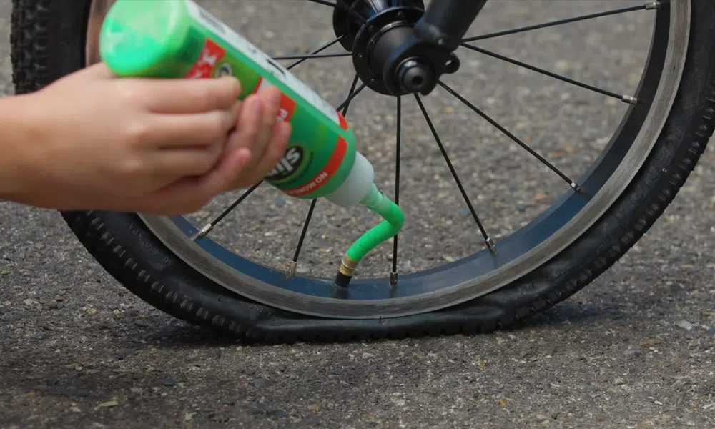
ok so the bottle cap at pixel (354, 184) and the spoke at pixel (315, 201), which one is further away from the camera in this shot The spoke
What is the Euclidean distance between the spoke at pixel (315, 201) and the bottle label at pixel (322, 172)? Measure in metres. About 0.205 meters
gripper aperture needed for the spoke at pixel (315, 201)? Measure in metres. About 0.002 meters
